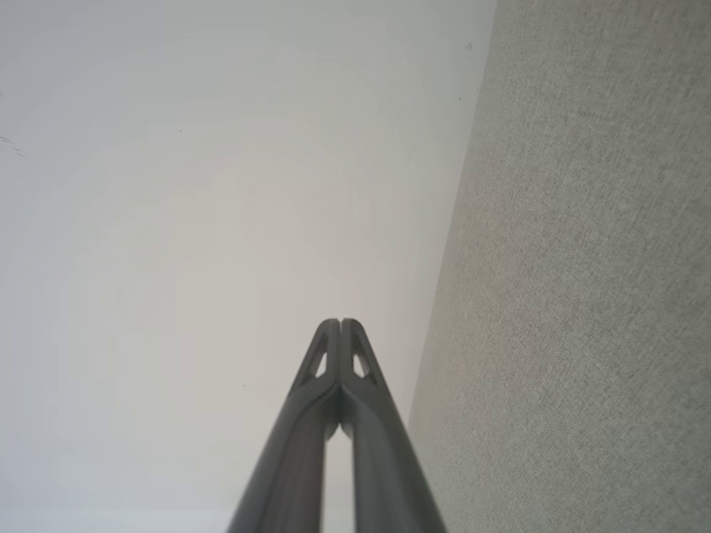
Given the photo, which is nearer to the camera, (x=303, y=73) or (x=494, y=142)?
(x=494, y=142)

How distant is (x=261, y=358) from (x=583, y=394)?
0.625m

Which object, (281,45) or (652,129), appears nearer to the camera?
(652,129)

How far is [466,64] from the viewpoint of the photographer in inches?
22.07

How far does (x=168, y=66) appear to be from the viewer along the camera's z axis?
1.701ft

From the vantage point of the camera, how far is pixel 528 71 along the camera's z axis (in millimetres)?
231

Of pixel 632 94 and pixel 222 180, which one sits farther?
pixel 222 180

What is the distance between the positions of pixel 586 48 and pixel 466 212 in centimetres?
14.5

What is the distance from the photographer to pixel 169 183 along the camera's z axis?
1.840ft

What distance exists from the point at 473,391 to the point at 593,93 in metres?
0.202

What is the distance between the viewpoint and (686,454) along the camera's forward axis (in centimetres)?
12.5

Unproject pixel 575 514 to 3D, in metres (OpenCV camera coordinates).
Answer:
(0.108, 0.121, 0.170)

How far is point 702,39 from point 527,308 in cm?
13.5

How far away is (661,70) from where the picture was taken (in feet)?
0.468

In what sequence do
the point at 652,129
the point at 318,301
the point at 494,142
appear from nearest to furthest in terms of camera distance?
the point at 652,129, the point at 494,142, the point at 318,301

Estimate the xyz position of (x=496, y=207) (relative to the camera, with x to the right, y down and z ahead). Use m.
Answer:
(0.096, -0.040, 0.258)

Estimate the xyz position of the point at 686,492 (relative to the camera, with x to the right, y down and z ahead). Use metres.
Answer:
(0.118, 0.080, 0.123)

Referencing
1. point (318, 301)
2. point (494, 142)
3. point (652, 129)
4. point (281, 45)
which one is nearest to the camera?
point (652, 129)

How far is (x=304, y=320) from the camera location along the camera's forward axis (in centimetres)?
70.9

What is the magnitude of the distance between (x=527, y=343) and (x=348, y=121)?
464mm

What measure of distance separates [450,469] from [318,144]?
0.481 m

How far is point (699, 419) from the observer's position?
0.122m

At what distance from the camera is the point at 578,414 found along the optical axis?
6.83 inches
